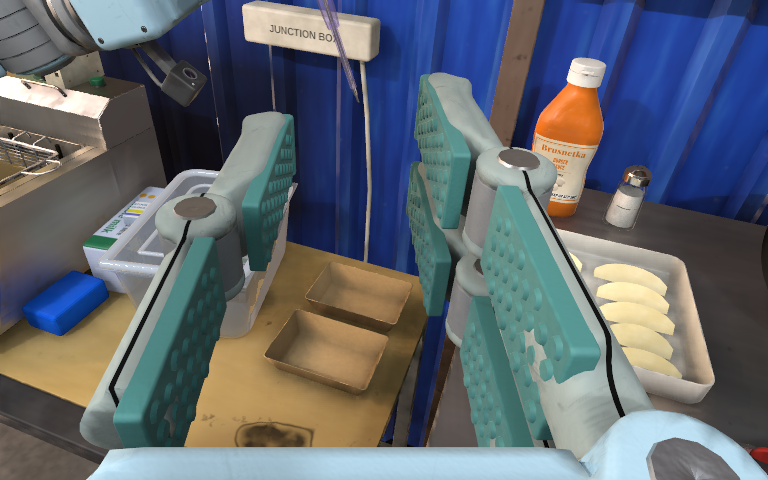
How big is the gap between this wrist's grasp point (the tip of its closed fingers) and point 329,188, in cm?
85.4

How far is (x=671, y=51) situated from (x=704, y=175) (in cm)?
19.6

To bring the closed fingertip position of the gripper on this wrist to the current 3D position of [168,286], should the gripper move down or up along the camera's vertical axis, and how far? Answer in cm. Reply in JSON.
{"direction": "down", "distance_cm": 2.4}

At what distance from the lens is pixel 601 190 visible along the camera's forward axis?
2.611 feet

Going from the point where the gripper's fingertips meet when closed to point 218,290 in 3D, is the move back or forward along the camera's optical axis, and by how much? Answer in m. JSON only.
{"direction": "back", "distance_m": 0.039}

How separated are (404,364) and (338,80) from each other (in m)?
0.48

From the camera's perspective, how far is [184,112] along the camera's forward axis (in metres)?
0.99

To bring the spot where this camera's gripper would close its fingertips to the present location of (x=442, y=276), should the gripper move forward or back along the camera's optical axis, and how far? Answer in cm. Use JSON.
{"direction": "back", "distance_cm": 1.7}

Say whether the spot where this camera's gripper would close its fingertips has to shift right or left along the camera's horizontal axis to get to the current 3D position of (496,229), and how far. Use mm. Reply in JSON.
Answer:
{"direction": "right", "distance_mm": 27}

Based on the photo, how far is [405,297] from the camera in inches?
31.71

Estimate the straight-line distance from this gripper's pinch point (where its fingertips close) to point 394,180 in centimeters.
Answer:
79.1

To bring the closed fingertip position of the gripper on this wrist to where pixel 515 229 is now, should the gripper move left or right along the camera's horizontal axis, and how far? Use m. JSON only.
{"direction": "right", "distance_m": 0.028}

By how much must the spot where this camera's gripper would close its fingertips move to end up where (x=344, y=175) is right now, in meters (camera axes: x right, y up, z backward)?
(-0.066, 0.105, -0.796)

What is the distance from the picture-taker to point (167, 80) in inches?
15.10

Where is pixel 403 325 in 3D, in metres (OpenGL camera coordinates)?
(0.031, -0.135, -0.775)

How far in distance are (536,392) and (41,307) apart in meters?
0.82

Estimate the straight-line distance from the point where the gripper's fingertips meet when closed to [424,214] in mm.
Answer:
21

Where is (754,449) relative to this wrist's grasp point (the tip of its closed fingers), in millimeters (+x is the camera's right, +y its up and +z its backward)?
(303, -183, -262)

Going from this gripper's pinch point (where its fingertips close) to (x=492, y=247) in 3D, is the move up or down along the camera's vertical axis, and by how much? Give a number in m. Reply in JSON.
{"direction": "down", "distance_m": 0.018}

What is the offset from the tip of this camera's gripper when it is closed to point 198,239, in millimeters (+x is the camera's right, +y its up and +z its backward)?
(-25, -17, 41)
